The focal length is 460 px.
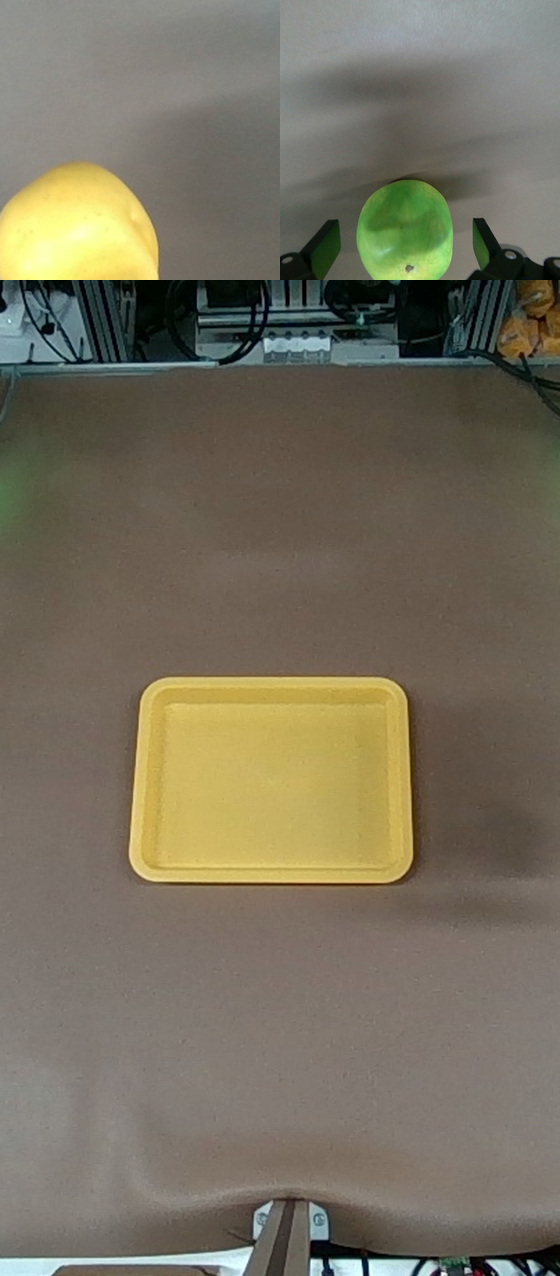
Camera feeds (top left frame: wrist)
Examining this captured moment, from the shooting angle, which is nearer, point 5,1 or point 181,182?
point 5,1

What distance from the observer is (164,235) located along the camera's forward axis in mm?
323

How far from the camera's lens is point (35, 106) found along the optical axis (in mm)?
299

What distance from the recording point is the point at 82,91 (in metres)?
0.299

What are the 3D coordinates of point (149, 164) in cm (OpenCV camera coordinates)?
(0.6, 1.7, 31.2)

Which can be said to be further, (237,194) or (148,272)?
(237,194)

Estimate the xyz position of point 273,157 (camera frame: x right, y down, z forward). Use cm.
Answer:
(9.0, 1.2, 31.9)

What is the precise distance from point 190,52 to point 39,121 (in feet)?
0.350

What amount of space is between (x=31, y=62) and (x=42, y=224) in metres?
0.185

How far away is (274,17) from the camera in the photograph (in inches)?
11.85

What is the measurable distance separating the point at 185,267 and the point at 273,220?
0.231 ft

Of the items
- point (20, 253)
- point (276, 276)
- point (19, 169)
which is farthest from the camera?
point (276, 276)

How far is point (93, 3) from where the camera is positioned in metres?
0.290

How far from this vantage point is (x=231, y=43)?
0.302 metres

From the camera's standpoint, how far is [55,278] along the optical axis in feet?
0.409

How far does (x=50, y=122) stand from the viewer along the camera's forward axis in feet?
0.989

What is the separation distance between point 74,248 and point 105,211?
14 mm

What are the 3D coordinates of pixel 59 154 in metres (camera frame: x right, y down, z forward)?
(-0.054, 0.010, 0.306)

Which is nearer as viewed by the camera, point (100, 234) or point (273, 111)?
point (100, 234)

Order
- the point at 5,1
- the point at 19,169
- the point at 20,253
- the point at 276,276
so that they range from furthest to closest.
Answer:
the point at 276,276 > the point at 19,169 > the point at 5,1 > the point at 20,253

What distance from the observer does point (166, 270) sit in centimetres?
32.8

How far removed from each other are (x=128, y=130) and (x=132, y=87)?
2.8 cm
